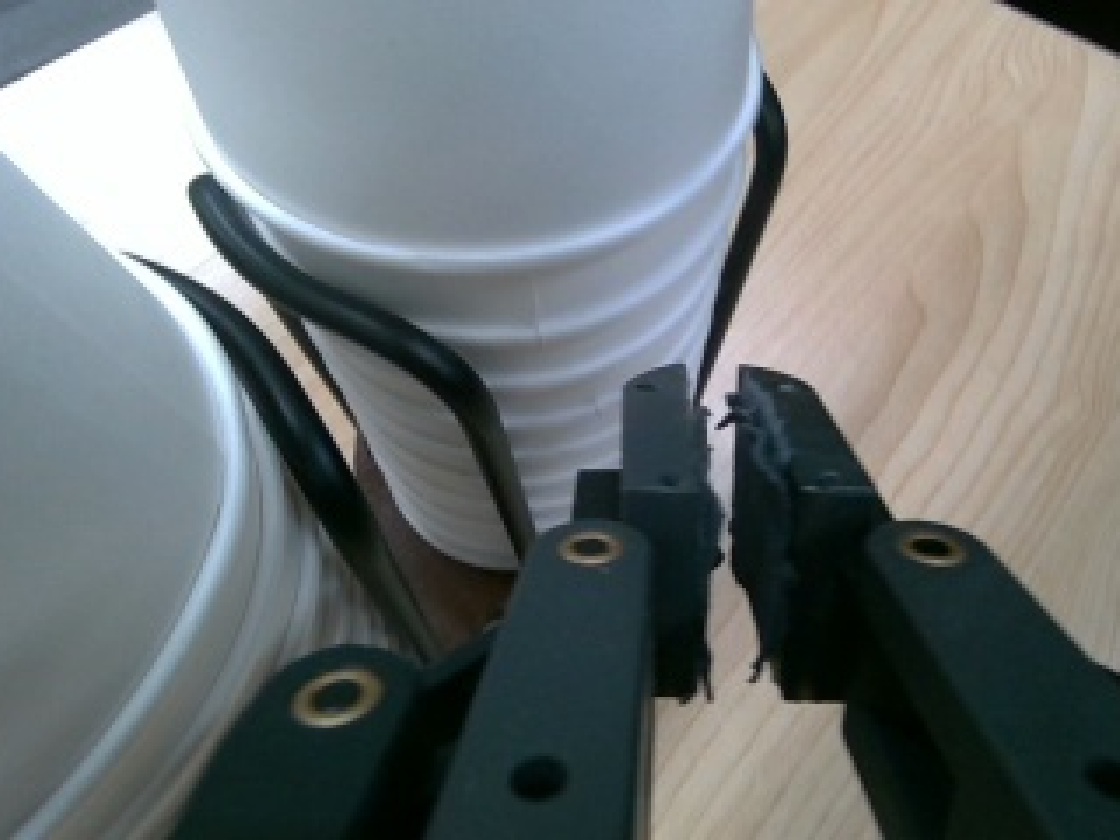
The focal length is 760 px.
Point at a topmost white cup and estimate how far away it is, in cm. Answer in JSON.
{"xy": [453, 127], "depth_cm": 8.7}
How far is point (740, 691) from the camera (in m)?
0.212
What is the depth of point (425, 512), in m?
0.190
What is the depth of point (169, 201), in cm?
28.8
